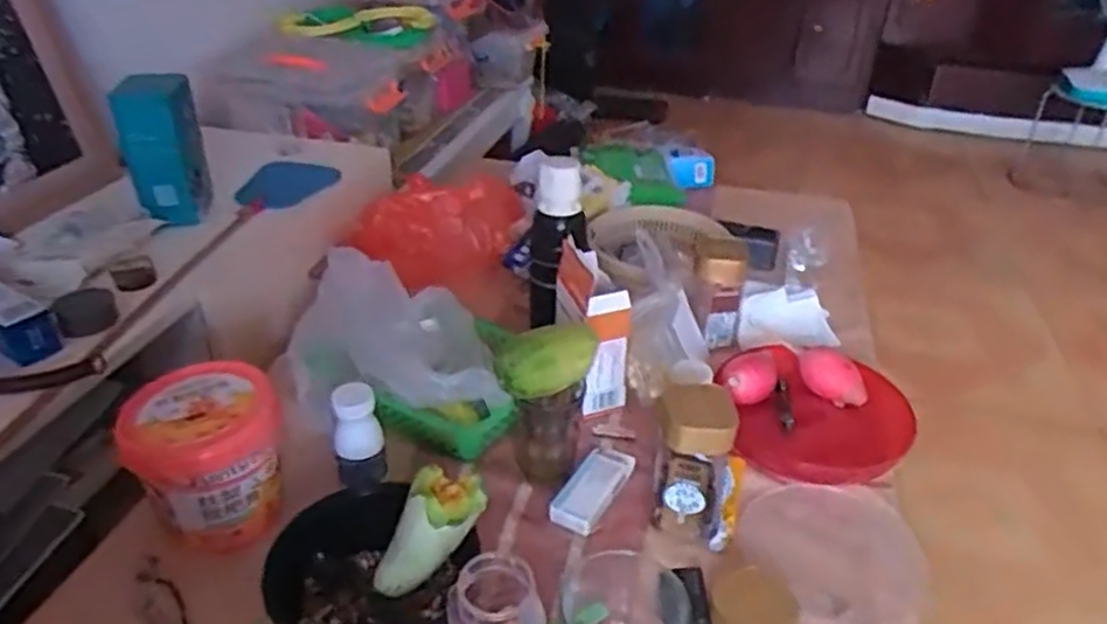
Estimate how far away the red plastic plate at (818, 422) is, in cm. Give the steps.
Opposite edges: (714, 378), (917, 421)
Physical size ≈ 23.5 cm
Apparent size = √((917 - 714)² + (421 - 378)²) = 208 px
Focal length ≈ 780 px
Distance = focal length × physical size / apparent size = 780 × 23.5 / 208 = 88.1 cm
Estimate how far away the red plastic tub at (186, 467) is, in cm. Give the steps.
Opposite edges: (216, 360), (216, 551)
Physical size ≈ 17.9 cm
Apparent size = 551 - 360 = 191 px
Distance = focal length × physical size / apparent size = 780 × 17.9 / 191 = 73.1 cm
